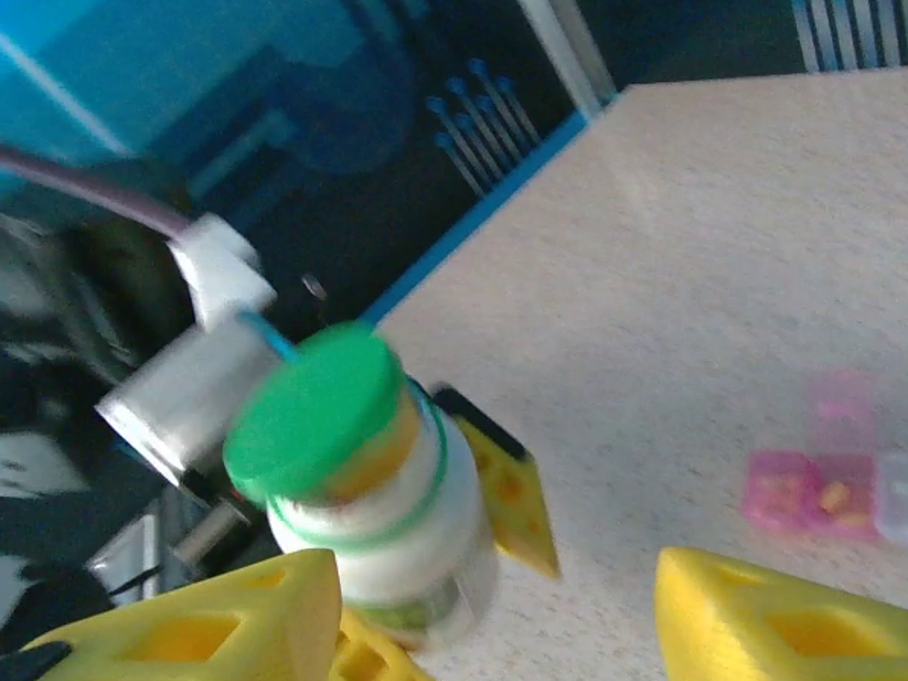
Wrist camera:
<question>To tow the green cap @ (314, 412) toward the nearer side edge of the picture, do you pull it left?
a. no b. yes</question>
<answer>b</answer>
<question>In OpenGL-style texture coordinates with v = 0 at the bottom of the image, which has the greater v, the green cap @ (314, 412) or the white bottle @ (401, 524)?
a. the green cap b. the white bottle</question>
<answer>a</answer>
